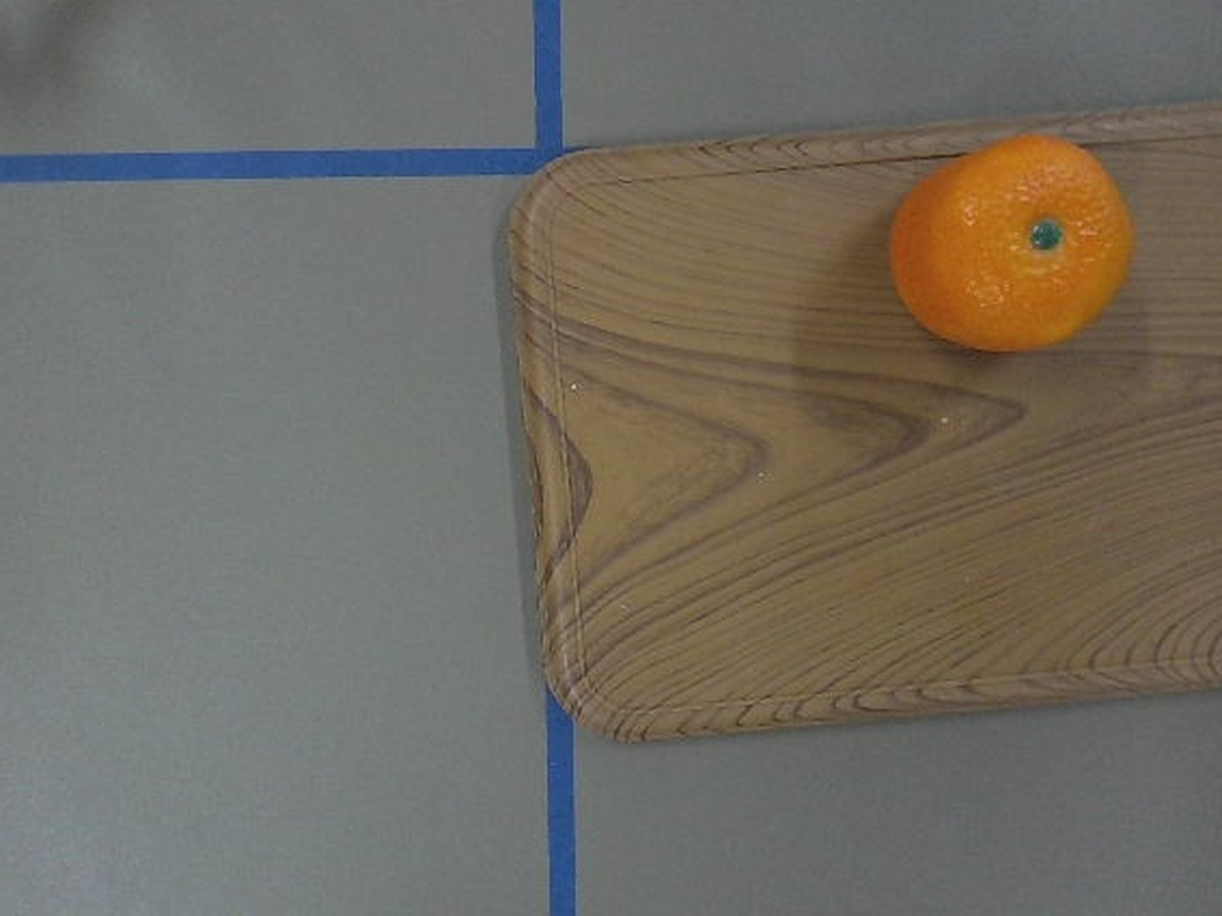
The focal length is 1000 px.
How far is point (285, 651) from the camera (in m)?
0.363
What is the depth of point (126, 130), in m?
0.359
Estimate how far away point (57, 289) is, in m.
0.359
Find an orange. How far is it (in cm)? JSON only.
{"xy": [1011, 242], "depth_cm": 30.3}
